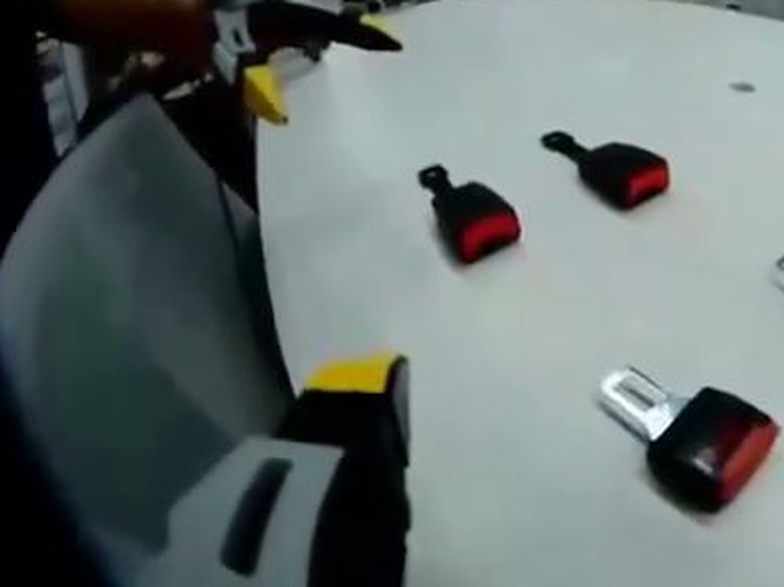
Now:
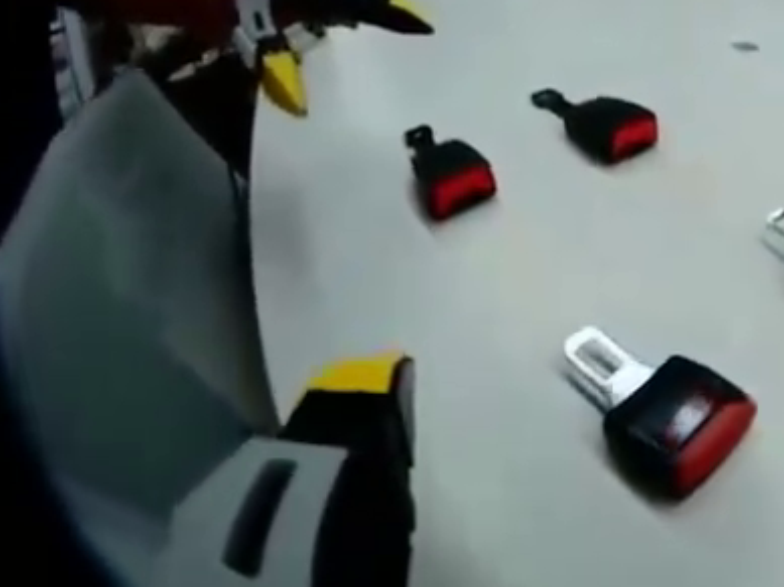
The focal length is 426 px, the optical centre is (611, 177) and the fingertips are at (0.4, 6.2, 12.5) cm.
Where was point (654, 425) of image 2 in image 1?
[695, 448]
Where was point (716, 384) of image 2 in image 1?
[744, 410]
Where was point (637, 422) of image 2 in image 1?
[679, 447]
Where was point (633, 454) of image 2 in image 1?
[676, 476]
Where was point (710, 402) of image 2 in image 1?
[741, 426]
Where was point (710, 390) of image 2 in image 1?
[740, 415]
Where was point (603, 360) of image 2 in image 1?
[641, 395]
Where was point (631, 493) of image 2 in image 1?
[672, 510]
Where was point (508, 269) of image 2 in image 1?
[539, 311]
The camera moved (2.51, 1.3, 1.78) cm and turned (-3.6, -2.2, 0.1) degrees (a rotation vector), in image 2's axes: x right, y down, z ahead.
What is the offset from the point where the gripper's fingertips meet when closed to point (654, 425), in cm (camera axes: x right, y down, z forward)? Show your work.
In image 1: (695, 448)
Lens distortion: too large to triangulate
Depth ≈ 13.6 cm
Right of the camera ≈ 1.6 cm
Down from the camera ≈ 9.0 cm
Offset = (right, down, depth) − fingertips = (1.6, 9.0, 13.6) − (0.4, 6.2, 12.5) = (1.2, 2.8, 1.1) cm
Would closing now pinch that exact spot? no
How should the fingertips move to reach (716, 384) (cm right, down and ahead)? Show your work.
In image 1: (744, 410)
Lens distortion: too large to triangulate
Depth ≈ 14.8 cm
Right of the camera ≈ 4.1 cm
Down from the camera ≈ 8.0 cm
Offset = (right, down, depth) − fingertips = (4.1, 8.0, 14.8) − (0.4, 6.2, 12.5) = (3.7, 1.8, 2.3) cm
Would closing now pinch that exact spot? no
